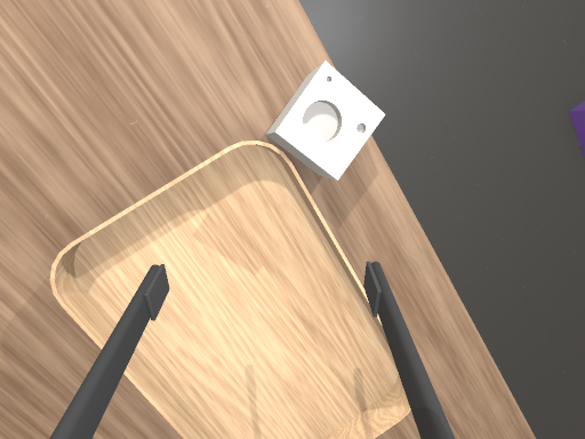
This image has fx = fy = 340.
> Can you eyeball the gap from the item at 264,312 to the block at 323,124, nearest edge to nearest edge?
Around 7 mm
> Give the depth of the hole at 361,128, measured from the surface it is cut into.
Around 6 mm
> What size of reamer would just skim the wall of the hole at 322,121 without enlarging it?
Around 33 mm
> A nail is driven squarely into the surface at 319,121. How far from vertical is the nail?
Around 0 deg
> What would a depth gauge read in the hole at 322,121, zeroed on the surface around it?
Around 11 mm
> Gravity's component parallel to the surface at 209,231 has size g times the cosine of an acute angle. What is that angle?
Around 90 deg
